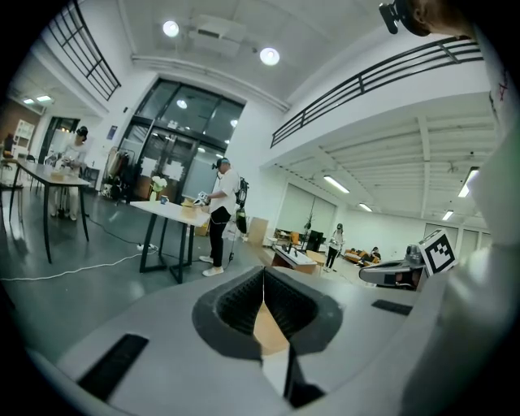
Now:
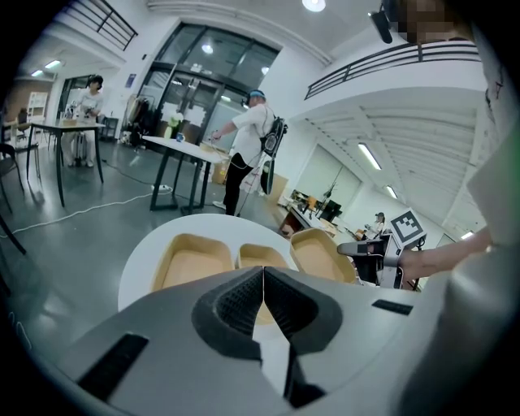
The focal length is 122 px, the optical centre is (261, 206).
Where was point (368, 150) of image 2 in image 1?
[334, 180]
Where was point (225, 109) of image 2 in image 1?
[201, 163]
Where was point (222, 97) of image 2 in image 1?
[197, 150]
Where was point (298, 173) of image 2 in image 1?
[276, 213]
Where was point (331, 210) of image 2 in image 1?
[315, 240]
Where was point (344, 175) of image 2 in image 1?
[319, 203]
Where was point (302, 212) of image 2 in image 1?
[287, 252]
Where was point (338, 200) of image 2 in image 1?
[319, 228]
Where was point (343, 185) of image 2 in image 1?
[320, 213]
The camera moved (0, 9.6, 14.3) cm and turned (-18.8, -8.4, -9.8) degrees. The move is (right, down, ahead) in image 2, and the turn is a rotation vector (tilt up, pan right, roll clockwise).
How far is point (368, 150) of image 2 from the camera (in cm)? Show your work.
Match in image 1: (334, 180)
Lens distortion: too large to triangulate
Estimated depth ≈ 214.6 cm
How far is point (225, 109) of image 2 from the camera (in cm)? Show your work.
Match in image 1: (201, 163)
Lens distortion: too large to triangulate
Estimated depth ≈ 284.5 cm
